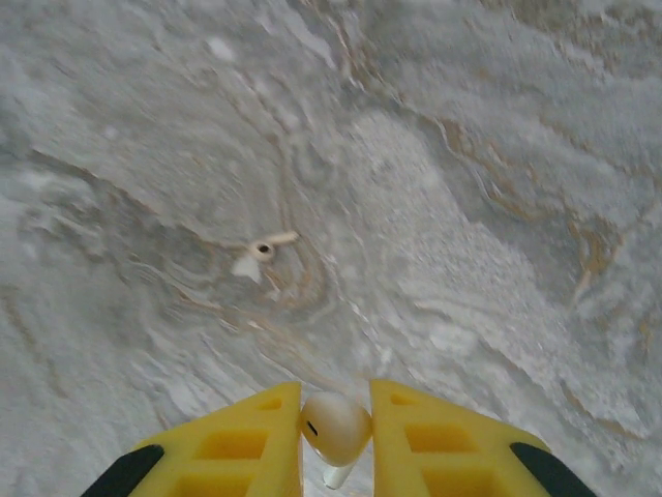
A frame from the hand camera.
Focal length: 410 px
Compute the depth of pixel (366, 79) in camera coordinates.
270 millimeters
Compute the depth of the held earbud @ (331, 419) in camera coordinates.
78 millimeters
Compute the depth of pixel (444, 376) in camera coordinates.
214 millimeters
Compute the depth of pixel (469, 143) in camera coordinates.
239 millimeters
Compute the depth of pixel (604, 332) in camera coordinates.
197 millimeters
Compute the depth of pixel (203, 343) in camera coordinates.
261 millimeters
